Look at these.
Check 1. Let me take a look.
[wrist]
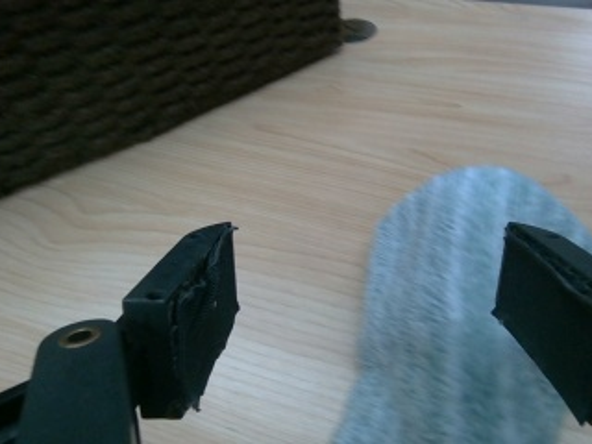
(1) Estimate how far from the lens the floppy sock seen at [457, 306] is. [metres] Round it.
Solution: Around 0.14 m
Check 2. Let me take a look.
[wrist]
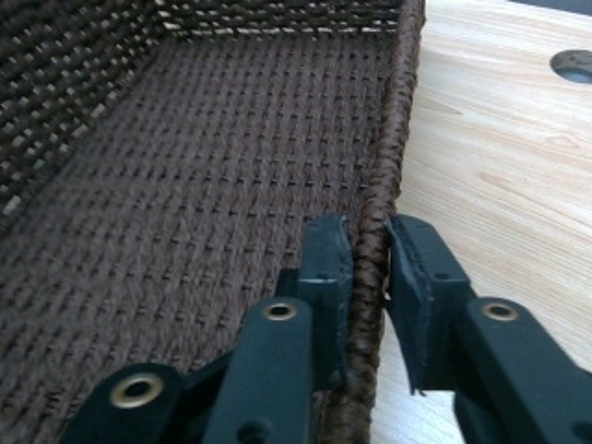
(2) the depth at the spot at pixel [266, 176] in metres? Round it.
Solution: Around 0.26 m
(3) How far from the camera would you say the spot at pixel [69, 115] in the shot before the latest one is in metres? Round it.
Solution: Around 0.27 m
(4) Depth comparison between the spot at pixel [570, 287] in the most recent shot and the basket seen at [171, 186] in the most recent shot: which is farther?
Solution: The basket seen at [171, 186] in the most recent shot
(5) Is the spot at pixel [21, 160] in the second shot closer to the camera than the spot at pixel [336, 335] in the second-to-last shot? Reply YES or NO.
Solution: NO
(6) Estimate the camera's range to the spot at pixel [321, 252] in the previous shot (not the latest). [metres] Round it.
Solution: Around 0.22 m
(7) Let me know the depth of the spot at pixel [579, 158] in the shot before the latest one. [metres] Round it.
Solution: Around 0.24 m
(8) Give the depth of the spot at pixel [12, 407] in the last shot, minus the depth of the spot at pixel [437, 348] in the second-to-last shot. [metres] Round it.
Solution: 0.06 m
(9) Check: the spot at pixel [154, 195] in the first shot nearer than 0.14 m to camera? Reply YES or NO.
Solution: NO
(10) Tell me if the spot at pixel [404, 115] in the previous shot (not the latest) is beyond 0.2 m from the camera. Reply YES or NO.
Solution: YES
